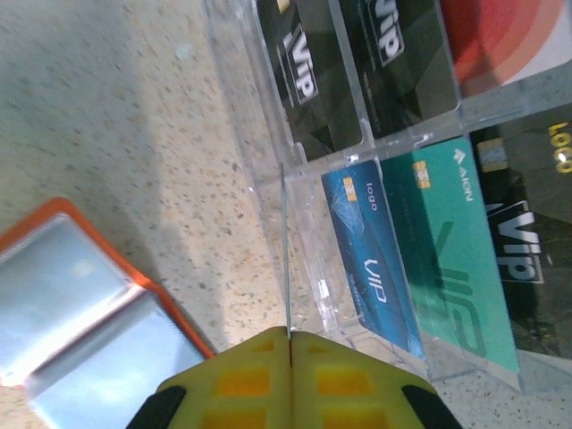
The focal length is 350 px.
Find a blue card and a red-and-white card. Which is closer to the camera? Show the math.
Blue card: at (371, 255), depth ≈ 15.9 cm
Red-and-white card: at (500, 36), depth ≈ 11.4 cm
Comparison: 11.4 < 15.9
Closer to the camera: red-and-white card
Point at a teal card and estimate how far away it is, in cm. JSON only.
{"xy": [457, 258], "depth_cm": 13.4}
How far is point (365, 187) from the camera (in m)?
0.150
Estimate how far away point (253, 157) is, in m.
0.208
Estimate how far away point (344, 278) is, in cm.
21.7
